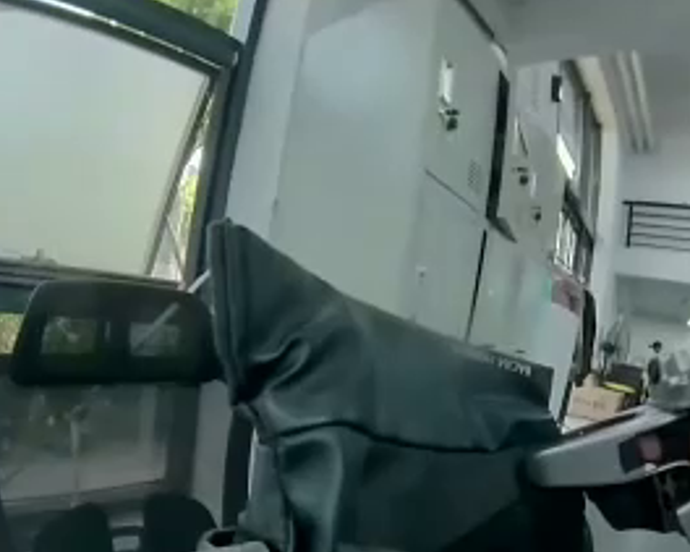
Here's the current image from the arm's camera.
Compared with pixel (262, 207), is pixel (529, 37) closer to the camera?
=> No
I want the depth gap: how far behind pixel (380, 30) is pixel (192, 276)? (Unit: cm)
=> About 25.9 cm
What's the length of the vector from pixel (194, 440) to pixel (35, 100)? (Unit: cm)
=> About 105.7 cm
